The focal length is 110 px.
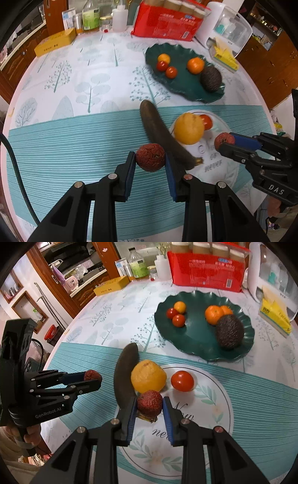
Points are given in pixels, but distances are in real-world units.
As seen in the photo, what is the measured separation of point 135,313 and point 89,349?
17.0cm

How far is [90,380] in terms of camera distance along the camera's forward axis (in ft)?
0.492

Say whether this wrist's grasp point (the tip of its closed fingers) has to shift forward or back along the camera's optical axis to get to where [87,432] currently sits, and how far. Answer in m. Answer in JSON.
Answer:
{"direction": "back", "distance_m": 0.065}

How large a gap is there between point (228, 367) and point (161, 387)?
132 mm

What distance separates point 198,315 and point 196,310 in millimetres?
25

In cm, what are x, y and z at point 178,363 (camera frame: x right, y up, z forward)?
(5.2, 1.2, 20.4)

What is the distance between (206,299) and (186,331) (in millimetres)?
147

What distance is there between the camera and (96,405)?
207 mm

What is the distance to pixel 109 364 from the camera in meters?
0.243

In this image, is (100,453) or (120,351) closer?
(100,453)

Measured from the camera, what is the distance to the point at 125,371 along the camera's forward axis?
0.625ft

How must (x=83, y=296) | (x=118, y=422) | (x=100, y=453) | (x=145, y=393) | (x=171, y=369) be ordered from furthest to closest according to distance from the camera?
(x=83, y=296), (x=171, y=369), (x=145, y=393), (x=118, y=422), (x=100, y=453)

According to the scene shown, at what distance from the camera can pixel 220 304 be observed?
0.763 ft

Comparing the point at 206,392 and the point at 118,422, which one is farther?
the point at 206,392

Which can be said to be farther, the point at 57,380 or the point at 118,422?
the point at 57,380

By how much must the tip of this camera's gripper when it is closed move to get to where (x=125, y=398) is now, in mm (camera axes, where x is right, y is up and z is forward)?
(-39, -7, 40)

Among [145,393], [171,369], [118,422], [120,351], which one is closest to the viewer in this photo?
[118,422]

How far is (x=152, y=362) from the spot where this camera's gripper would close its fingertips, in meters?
0.057

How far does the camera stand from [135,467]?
0.455 feet

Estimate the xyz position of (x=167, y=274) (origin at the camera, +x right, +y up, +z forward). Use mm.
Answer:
(81, 419, 366)

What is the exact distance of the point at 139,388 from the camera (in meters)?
0.162

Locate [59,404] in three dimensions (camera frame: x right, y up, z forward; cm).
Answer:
(-9.1, -3.4, 8.4)

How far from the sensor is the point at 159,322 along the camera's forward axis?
23.3 centimetres

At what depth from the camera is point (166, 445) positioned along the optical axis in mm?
148

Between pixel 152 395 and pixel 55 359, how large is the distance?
17.10 inches

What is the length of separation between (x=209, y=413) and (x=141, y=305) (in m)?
0.342

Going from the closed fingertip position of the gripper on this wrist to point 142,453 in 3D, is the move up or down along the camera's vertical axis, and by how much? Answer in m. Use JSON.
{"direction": "down", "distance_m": 0.101}
